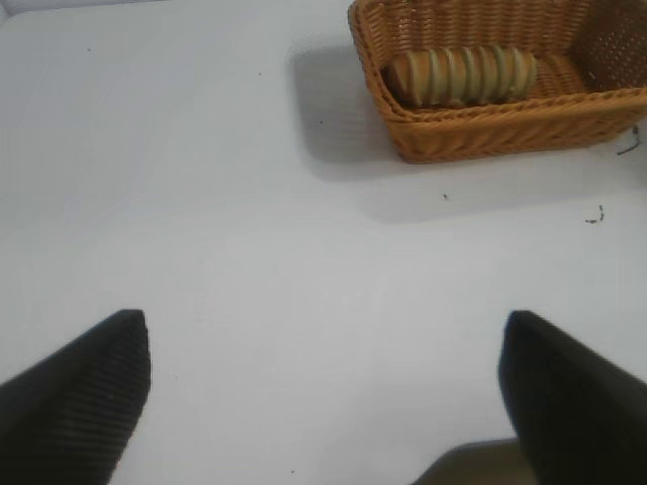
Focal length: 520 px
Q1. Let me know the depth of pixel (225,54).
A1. About 21.3in from the camera.

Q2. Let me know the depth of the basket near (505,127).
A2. About 15.6in from the camera.

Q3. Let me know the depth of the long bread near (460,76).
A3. About 17.4in from the camera.

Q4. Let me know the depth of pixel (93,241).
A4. About 16.1in from the camera.

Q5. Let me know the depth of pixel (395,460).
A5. About 12.2in from the camera.

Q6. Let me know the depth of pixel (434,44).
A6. About 20.1in from the camera.

